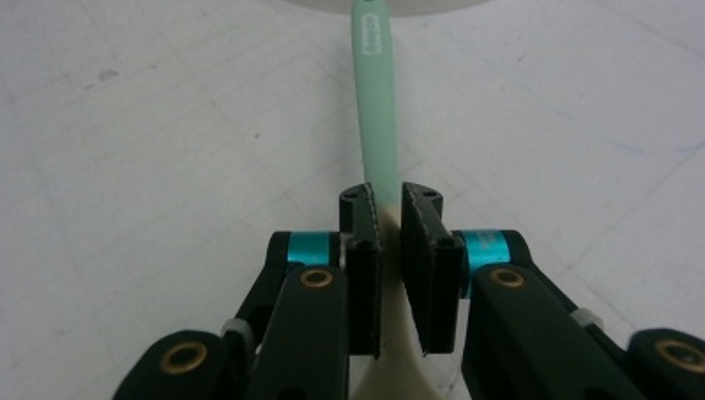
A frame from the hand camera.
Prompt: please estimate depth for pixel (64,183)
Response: approximately 139 mm

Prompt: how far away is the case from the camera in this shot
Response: I don't see any case in this image.

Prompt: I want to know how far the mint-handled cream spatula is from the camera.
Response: approximately 132 mm

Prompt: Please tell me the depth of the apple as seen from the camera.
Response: I don't see an apple.

